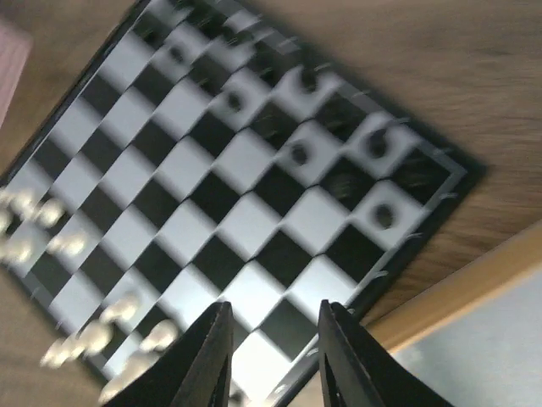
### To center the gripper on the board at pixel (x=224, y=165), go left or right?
Left

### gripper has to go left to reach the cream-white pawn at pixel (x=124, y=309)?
Yes

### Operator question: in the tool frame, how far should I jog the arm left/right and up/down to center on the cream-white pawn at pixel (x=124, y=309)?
Left by 10.6 cm / down by 9.5 cm

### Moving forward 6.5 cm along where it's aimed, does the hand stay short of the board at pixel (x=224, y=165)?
Yes

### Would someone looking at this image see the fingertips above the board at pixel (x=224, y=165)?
No

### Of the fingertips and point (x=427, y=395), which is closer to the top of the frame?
The fingertips

